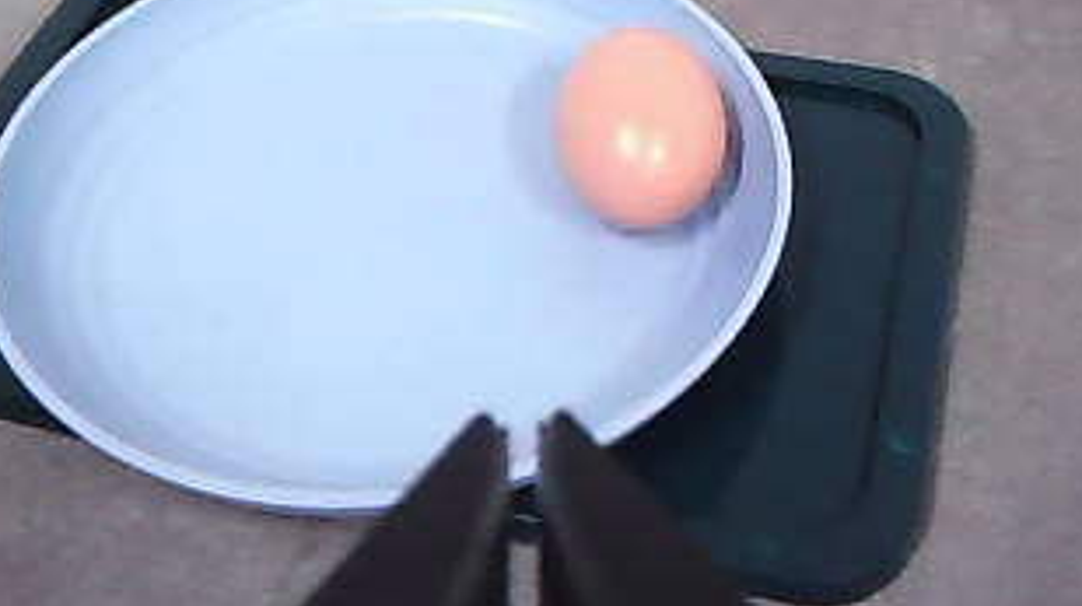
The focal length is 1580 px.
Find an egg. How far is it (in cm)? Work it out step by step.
Location: (646, 131)
Edges: (642, 29), (642, 229)
Apparent span = 229 - 29 = 200 px
True span ≈ 5.0 cm
Distance from the camera = focal length × true span / apparent span = 1580 × 5.0 / 200 = 39.5 cm
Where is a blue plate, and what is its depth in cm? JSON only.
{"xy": [281, 299], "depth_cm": 39.2}
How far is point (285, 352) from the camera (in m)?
0.379
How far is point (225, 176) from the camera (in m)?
0.420
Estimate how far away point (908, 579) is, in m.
0.337
